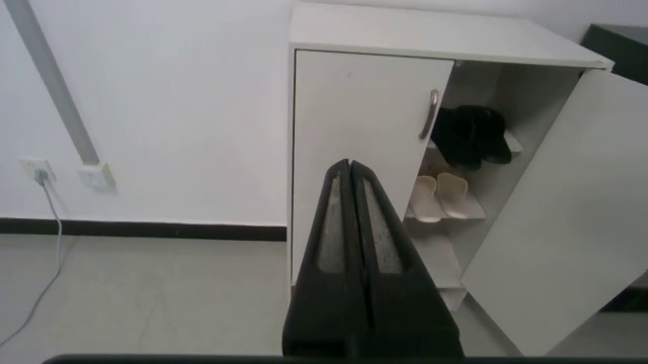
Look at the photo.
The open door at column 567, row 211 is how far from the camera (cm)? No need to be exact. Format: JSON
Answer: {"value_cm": 51}
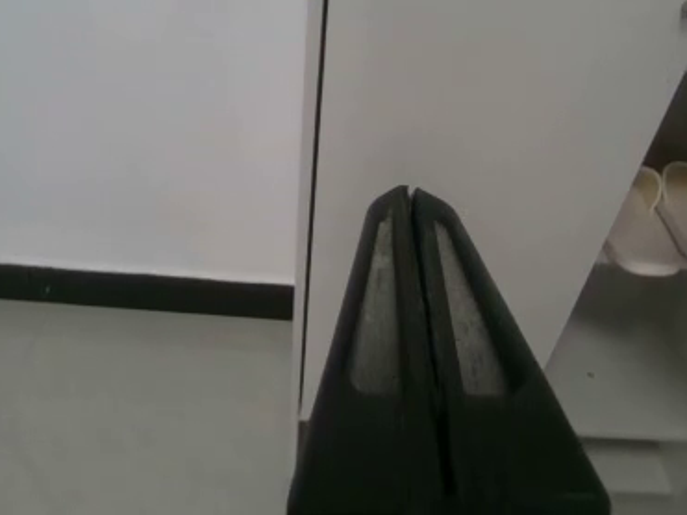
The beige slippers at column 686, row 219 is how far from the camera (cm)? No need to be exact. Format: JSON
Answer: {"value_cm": 52}
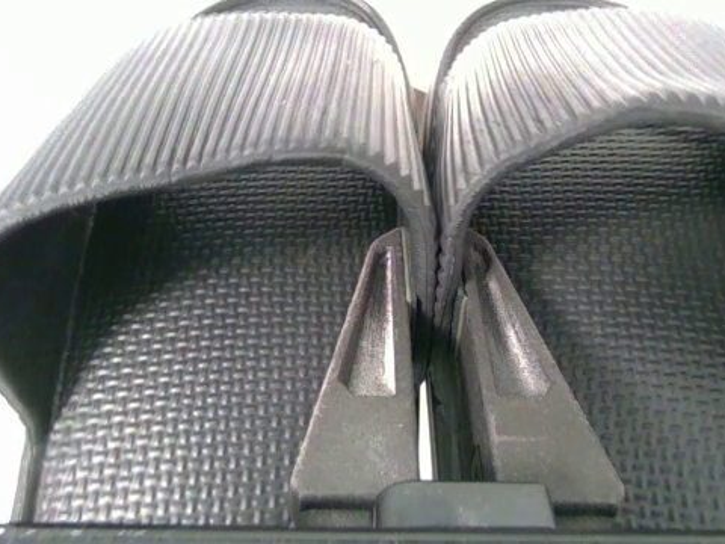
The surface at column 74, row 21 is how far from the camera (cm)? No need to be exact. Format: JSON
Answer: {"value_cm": 34}
